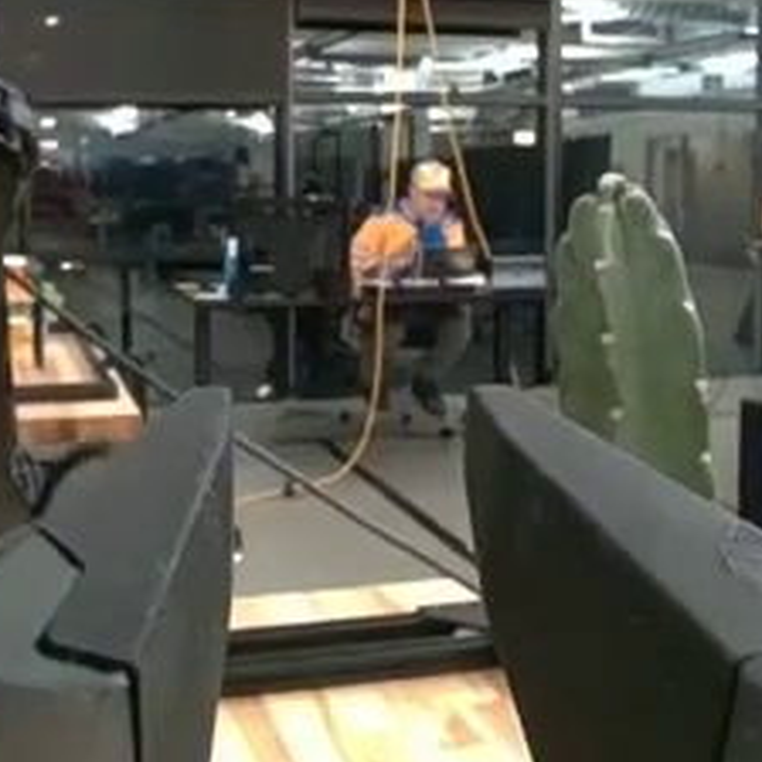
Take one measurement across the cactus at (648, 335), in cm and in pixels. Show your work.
Physical size ≈ 6.2 cm
Opposite edges: (557, 343), (703, 331)
Apparent size = √((703 - 557)² + (343 - 331)²) = 146 px
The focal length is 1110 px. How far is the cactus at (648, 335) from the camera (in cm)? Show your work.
Distance = focal length · physical size / apparent size = 1110 · 6.2 / 146 = 47.1 cm
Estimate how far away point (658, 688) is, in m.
0.070
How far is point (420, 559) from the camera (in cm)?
344.7
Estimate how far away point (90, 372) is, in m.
2.134
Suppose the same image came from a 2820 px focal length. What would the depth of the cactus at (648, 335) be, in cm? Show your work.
Distance = focal length · physical size / apparent size = 2820 · 6.2 / 146 = 119.8 cm
